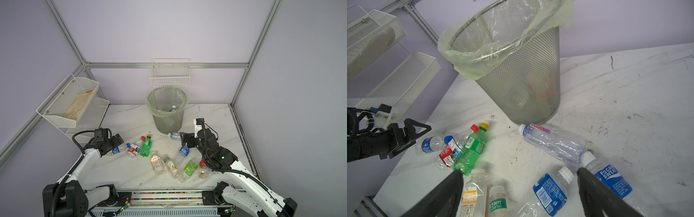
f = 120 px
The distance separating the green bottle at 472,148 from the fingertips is 33.3 centimetres.
